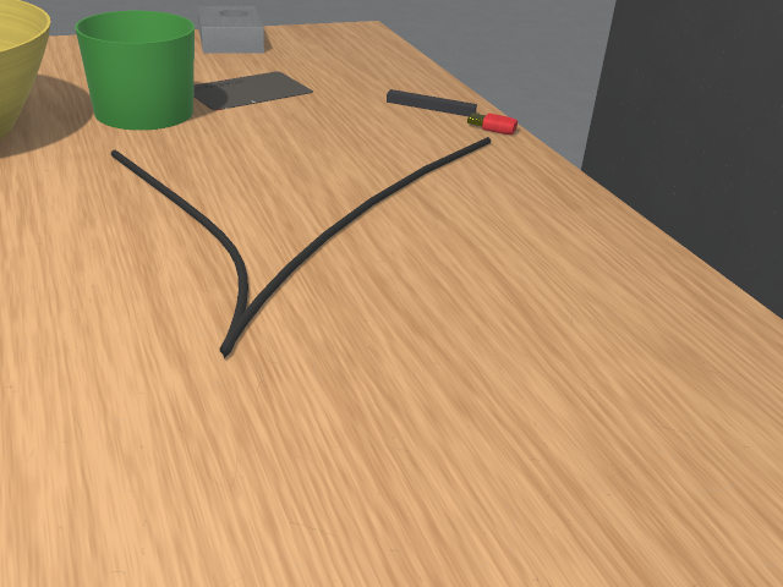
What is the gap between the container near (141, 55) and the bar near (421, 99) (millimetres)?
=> 144mm
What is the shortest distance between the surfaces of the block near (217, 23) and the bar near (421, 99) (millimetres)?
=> 143mm
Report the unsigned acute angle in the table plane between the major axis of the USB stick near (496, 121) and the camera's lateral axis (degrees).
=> 22 deg
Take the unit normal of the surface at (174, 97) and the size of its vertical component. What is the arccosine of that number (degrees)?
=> 85 deg
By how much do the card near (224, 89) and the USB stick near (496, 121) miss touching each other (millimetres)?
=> 127mm
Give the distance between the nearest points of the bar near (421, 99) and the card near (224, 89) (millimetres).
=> 58mm
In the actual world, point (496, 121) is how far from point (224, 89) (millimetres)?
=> 209mm
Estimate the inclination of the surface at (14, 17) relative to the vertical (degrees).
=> 20 deg
